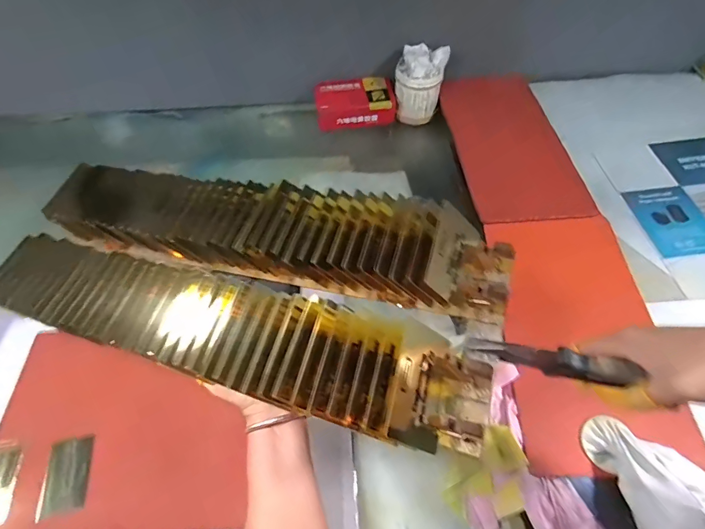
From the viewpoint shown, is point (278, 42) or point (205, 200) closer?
point (205, 200)

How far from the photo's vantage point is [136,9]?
4.268 ft

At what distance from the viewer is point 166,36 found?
4.453ft

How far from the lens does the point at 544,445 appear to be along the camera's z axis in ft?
1.594

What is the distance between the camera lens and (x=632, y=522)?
0.437 m

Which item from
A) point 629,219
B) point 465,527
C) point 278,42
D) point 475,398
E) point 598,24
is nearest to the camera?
point 475,398

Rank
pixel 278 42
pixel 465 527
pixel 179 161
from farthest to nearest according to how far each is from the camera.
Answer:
pixel 278 42, pixel 179 161, pixel 465 527

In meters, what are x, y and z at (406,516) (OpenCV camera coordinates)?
(0.064, 0.301, 0.476)

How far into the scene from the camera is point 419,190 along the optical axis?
0.778 metres

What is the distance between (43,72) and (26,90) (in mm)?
77

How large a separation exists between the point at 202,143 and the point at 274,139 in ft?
0.518

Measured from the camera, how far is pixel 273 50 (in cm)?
141.5

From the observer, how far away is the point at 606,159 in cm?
97.2

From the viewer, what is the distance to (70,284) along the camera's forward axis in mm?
400

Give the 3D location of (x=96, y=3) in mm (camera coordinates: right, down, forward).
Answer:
(-802, -817, 1248)

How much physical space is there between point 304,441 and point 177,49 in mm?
1479

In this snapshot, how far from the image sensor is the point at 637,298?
1.913ft

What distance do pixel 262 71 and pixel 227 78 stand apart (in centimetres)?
13.0

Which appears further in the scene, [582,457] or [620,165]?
[620,165]

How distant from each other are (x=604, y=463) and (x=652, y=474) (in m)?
0.058

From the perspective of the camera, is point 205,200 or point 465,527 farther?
point 465,527

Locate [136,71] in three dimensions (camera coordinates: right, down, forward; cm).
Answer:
(-74.8, -67.1, 138.5)

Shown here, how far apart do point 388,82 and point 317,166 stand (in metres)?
0.248
